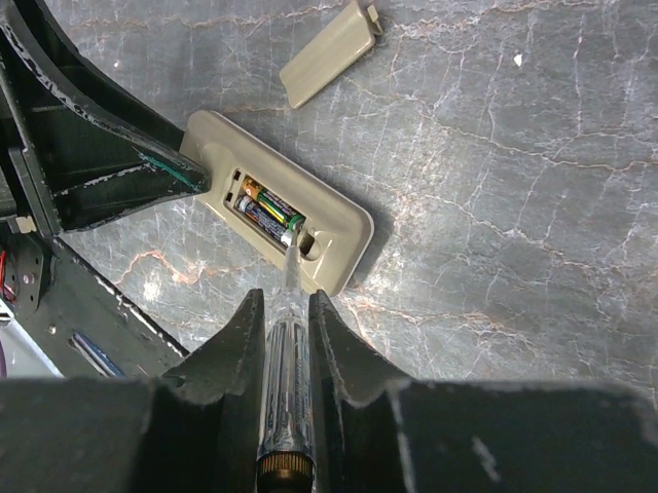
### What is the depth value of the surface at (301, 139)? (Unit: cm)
23 centimetres

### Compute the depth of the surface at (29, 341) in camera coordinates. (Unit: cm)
42 centimetres

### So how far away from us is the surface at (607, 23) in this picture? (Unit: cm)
16 centimetres

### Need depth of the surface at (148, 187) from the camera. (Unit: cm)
22 centimetres

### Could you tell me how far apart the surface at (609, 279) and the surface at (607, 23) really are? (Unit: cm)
9 centimetres

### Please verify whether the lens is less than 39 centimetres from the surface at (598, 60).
yes

